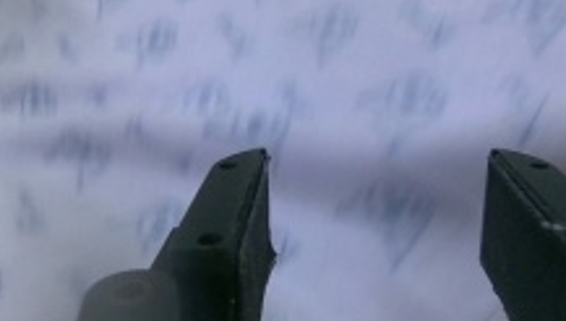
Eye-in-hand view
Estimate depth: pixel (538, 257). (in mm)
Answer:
77mm
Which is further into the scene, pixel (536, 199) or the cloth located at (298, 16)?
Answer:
the cloth located at (298, 16)
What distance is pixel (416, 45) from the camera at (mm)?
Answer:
209mm
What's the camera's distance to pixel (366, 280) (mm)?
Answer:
167mm
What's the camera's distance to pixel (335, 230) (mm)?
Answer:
179mm
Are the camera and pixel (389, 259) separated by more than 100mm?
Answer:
yes
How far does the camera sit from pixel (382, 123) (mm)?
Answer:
192mm
